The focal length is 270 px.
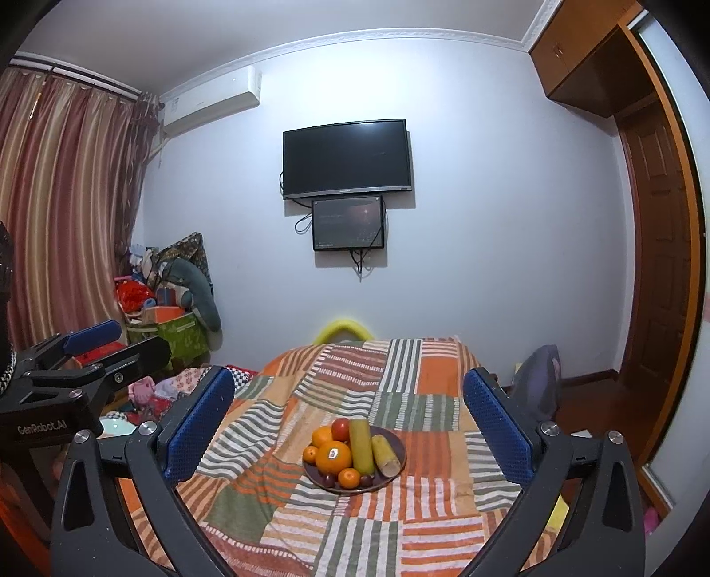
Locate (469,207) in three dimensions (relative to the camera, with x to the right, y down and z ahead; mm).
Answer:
(685, -489, 1381)

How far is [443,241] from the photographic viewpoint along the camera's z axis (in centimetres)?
143.9

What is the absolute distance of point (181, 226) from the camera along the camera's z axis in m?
1.703

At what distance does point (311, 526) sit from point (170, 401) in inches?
35.22

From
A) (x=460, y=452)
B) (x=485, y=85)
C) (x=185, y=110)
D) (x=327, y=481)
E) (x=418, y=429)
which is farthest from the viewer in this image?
(x=185, y=110)

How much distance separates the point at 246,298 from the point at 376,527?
160.4cm

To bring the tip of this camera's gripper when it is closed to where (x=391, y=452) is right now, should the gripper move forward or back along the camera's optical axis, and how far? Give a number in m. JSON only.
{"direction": "forward", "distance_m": 0.284}

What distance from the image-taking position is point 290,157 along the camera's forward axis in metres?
1.434

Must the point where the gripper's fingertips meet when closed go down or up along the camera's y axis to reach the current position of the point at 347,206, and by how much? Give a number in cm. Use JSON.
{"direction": "up", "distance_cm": 50.9}

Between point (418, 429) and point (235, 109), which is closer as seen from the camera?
point (418, 429)

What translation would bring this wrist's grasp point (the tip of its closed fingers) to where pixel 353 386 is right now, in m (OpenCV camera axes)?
(0.017, 0.214, 0.585)

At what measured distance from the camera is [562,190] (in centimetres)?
123.8

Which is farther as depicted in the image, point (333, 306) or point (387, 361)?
point (333, 306)

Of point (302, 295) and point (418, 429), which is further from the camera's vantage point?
point (302, 295)

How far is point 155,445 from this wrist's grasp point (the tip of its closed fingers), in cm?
9.3

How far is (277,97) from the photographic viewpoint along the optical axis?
4.747ft

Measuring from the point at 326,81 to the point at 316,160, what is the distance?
62.7 centimetres

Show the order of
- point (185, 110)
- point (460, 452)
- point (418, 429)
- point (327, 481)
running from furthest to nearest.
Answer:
1. point (185, 110)
2. point (418, 429)
3. point (460, 452)
4. point (327, 481)

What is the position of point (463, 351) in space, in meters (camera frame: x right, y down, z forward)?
(0.386, 0.188, 0.837)

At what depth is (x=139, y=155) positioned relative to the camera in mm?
1504

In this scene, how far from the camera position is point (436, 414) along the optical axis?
59.3 centimetres

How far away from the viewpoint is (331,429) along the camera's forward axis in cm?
46.7

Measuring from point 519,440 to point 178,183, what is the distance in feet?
7.389

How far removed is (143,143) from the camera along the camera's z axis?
1.512 meters

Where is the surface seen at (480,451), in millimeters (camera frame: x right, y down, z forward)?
(259, 306, 424)

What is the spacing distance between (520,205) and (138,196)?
2.739 meters

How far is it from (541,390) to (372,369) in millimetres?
1097
